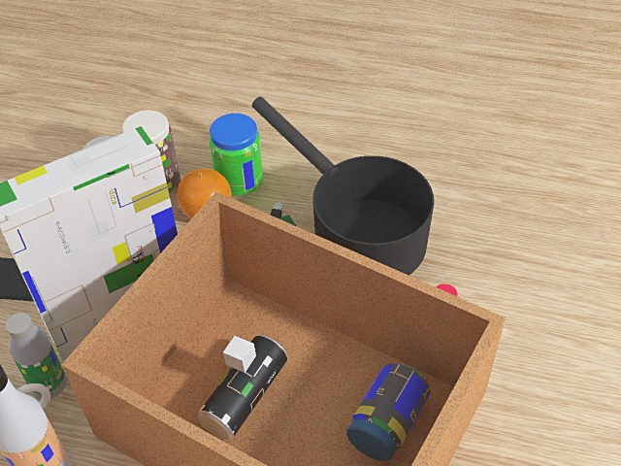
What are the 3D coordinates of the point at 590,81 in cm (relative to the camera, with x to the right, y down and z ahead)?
(49.0, -26.6, 148.6)

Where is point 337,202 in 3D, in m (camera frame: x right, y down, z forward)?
(0.041, -0.046, 1.288)

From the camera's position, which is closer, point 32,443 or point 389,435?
point 32,443

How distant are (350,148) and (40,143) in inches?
20.37

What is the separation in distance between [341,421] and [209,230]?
0.970 ft

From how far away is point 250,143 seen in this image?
1255 mm

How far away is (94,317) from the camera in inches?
43.93

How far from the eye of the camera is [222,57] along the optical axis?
155.1 cm

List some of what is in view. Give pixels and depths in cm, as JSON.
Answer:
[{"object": "box", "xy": [87, 230], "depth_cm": 100.4}, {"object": "cube", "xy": [240, 353], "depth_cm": 104.2}]

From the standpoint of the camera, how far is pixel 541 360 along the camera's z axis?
3.683 feet

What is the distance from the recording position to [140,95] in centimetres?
148.8

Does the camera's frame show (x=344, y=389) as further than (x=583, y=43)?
No

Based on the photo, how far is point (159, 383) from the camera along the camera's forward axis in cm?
110.9

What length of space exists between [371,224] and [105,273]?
1.351 feet

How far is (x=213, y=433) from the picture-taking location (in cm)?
105.0

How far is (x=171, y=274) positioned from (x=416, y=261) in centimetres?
36.1

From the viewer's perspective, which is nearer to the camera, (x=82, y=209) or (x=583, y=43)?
(x=82, y=209)

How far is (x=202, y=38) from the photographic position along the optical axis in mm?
1590
